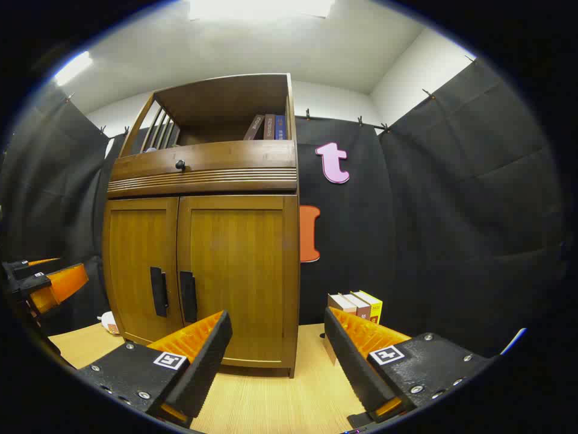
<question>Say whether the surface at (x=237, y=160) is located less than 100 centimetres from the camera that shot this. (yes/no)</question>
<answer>yes</answer>
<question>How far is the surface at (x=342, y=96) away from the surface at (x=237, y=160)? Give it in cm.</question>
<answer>About 182.9 centimetres apart.</answer>
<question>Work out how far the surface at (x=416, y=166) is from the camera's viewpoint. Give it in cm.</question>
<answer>Somewhere near 88.9 centimetres.</answer>
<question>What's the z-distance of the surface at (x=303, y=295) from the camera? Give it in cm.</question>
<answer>Somewhere near 86.8 centimetres.</answer>
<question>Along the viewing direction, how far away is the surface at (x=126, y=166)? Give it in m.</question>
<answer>0.420 metres, roughly.</answer>
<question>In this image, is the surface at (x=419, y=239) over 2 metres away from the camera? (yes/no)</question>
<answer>no</answer>
